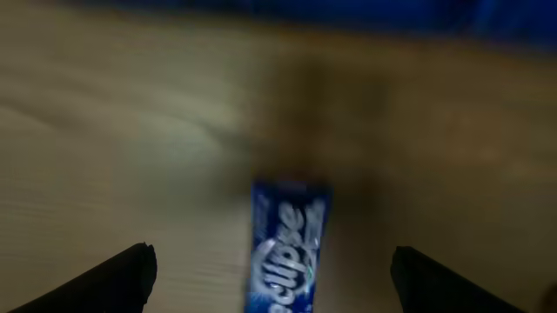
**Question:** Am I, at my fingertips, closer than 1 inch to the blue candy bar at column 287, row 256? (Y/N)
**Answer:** N

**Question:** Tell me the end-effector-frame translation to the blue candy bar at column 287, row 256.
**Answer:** right: 0.5 cm / down: 4.7 cm / forward: 4.0 cm

